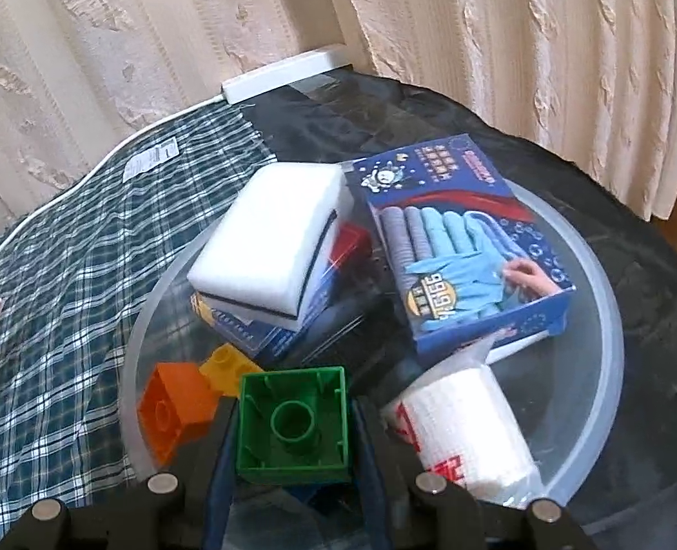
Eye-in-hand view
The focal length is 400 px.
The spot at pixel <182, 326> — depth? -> 20.9 cm.
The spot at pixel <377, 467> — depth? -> 8.4 cm.
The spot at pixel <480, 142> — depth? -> 29.1 cm.
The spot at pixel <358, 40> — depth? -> 45.2 cm.
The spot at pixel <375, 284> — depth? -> 20.9 cm.
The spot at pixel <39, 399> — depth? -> 20.9 cm.
